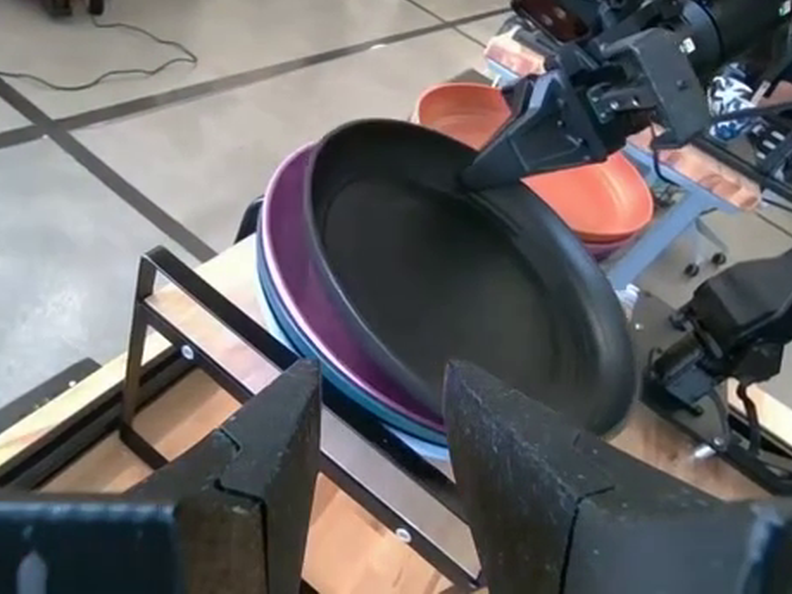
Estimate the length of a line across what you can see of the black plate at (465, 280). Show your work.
Real size: about 19.4 cm
Edges: (320, 143), (608, 431)
Size in pixels = sqrt((608 - 320)^2 + (431 - 143)^2) = 407 px
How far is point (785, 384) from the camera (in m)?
2.45
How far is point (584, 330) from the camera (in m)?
0.31
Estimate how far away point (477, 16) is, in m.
4.82
